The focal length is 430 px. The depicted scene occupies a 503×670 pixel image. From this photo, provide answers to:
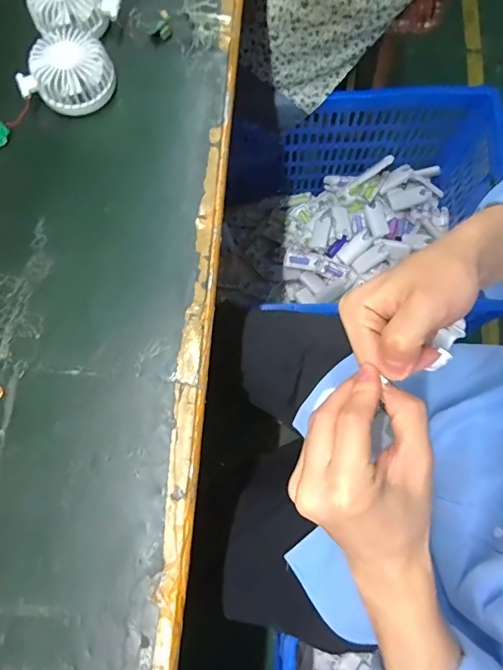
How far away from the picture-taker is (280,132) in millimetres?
932

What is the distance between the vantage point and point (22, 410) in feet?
1.414

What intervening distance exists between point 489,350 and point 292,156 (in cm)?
69.5

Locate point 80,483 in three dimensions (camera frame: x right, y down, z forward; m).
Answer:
(-0.166, 0.144, 0.420)

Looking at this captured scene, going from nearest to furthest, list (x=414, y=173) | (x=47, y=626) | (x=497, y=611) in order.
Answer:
(x=497, y=611) → (x=47, y=626) → (x=414, y=173)

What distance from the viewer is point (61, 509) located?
412 mm

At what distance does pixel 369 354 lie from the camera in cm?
26.7

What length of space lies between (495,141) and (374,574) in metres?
0.875

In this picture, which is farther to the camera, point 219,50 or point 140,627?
point 219,50

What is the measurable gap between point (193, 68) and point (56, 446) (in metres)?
0.454

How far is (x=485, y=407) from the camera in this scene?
44.6cm

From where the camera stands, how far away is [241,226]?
1.146 m

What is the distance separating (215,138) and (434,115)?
0.615m

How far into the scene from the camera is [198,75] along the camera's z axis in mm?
515

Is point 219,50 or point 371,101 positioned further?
point 371,101

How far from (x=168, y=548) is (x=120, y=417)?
5.25 inches

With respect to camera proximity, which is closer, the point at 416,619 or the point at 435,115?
the point at 416,619

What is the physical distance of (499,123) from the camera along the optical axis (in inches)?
32.73

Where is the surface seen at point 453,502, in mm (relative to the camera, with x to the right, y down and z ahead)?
(205, 170, 440)

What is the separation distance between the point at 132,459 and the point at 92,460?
0.039 meters

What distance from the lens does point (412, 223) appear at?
3.445 feet

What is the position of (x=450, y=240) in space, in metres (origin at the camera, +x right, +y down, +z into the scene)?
(0.128, -0.061, 0.278)

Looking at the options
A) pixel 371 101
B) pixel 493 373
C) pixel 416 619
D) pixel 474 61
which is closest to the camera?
pixel 416 619
